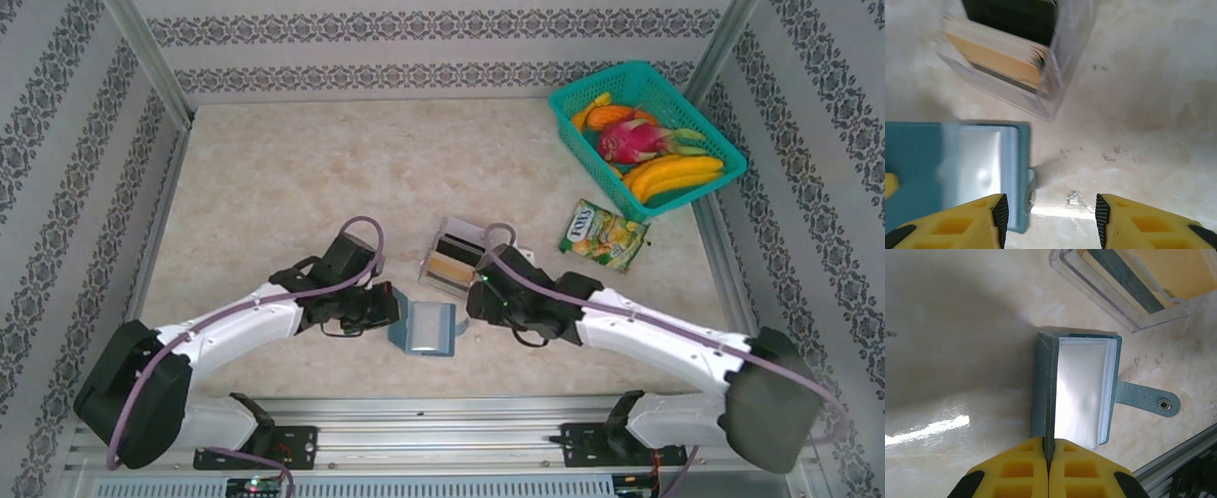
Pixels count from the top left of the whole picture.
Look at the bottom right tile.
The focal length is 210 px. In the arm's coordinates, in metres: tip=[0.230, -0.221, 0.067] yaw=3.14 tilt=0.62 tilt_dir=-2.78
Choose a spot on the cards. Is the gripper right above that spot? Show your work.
Cards: at (1186, 270)
Spot straight below the gripper: (1003, 408)
Offset right in the image ≈ 0.109 m
Offset up in the image ≈ 0.090 m
Image right, in the arm's axes = (cos(yaw), sin(yaw)) = (cos(3.14), sin(3.14)) = (-1.000, 0.002)
Image up, in the arm's axes = (-sin(yaw), cos(yaw)) = (-0.002, -1.000)
Move = offset right * image right + offset up * image up = 0.109 * (-1.000, 0.002) + 0.090 * (-0.002, -1.000) = (-0.109, -0.090) m
New position = tip + move = (0.230, -0.221) + (-0.109, -0.090) = (0.121, -0.311) m
Length of the move = sqrt((-0.109)^2 + (-0.090)^2) = 0.141 m
Lined up (within 0.02 m)? 0.141 >= 0.02, so no
